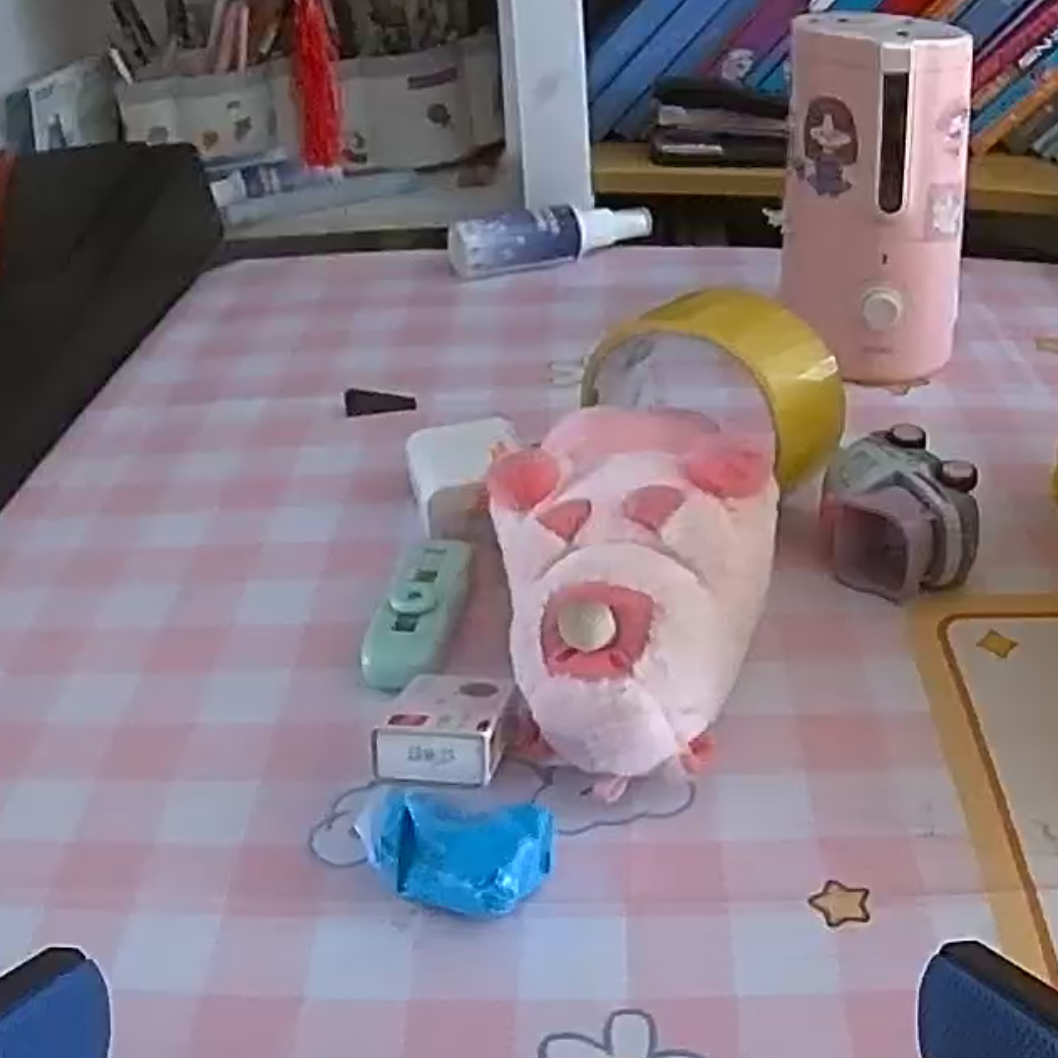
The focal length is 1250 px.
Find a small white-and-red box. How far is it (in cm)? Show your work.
Pixel: (441, 735)
Edges: (376, 724), (506, 733)
Size in the image = √((506 − 376)² + (733 − 724)²) = 130 px
Real size ≈ 3.4 cm
Distance = focal length × real size ÷ size in the image = 1250 × 3.4 ÷ 130 = 32.7 cm
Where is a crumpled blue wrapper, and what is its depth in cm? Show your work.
Pixel: (454, 852)
Edges: (364, 841), (552, 867)
Size in the image = √((552 − 364)² + (867 − 841)²) = 190 px
Real size ≈ 4.8 cm
Distance = focal length × real size ÷ size in the image = 1250 × 4.8 ÷ 190 = 31.6 cm
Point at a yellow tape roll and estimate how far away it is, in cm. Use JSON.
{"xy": [730, 362], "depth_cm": 41.3}
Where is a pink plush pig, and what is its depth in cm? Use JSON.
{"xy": [631, 571], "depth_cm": 33.0}
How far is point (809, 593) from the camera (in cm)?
42.8
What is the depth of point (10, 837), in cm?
34.9
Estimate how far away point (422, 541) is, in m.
0.439
